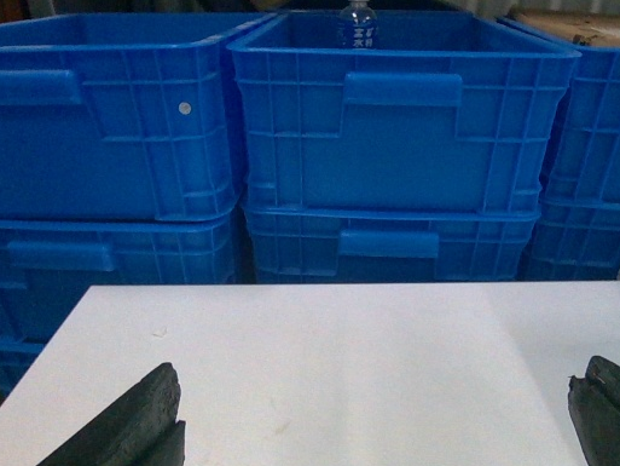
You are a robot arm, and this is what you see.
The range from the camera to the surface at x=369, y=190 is 0.496 meters.
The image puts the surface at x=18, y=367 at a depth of 0.578 meters.
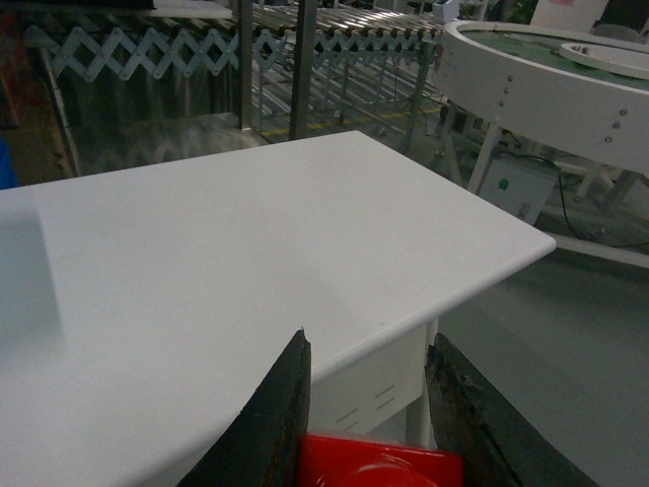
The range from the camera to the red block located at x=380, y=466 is 0.071 meters.
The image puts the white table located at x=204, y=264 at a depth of 0.493 meters.
